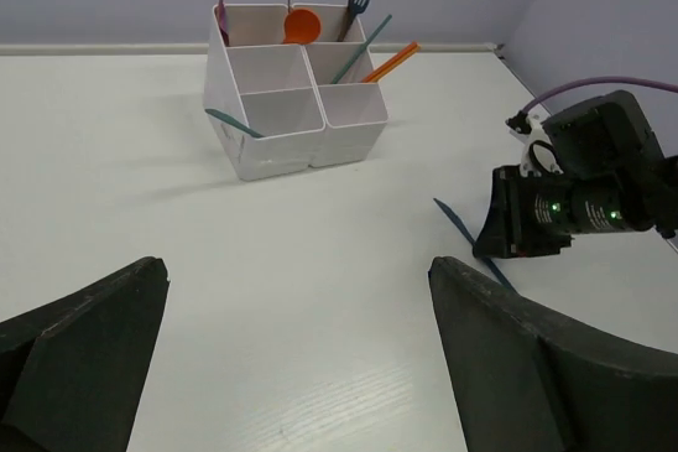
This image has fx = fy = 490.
1. Looking at the picture, what's the actual width of the orange spoon? Measure in inches.
Approximately 1.7 inches.
